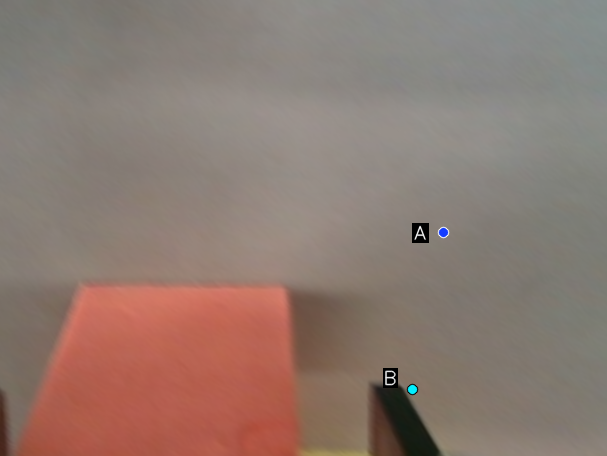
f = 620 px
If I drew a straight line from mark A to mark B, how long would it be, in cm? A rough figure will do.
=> about 6 centimetres
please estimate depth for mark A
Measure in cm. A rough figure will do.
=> about 18 centimetres
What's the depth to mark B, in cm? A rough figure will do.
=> about 21 centimetres
